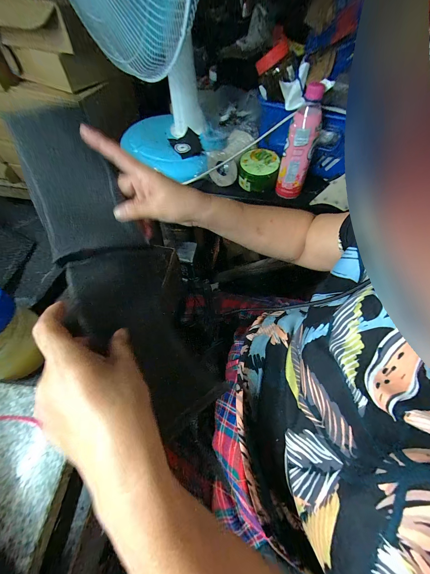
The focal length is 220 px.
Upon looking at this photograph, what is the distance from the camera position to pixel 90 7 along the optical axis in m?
0.368

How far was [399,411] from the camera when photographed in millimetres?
148

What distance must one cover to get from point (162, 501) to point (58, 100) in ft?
3.098

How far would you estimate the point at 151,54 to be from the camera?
381mm

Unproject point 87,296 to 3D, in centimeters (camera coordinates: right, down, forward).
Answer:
(-12.9, 1.0, 22.5)

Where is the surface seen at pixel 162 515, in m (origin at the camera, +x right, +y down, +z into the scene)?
(-0.031, 0.136, 0.133)

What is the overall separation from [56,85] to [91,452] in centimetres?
87.1

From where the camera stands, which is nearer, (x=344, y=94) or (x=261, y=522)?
(x=261, y=522)

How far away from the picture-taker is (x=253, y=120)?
563mm

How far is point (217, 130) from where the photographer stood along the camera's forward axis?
0.621 metres

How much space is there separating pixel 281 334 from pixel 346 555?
0.190 metres

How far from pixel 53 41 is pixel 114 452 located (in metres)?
0.890

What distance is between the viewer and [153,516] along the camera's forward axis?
5.12 inches

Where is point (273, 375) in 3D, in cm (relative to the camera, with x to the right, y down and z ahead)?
(7.1, 10.6, 26.9)

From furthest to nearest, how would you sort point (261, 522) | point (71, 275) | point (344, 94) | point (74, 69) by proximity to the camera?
point (74, 69) > point (344, 94) > point (261, 522) > point (71, 275)

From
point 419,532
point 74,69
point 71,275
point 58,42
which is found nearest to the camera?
point 419,532

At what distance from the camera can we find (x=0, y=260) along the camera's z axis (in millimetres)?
284

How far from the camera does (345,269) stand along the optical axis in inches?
10.11

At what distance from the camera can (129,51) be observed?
392 mm

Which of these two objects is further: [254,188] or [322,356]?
[254,188]

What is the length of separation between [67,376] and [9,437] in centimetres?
14.3

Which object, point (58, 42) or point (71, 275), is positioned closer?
point (71, 275)

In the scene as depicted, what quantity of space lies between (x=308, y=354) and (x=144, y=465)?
17.7 centimetres
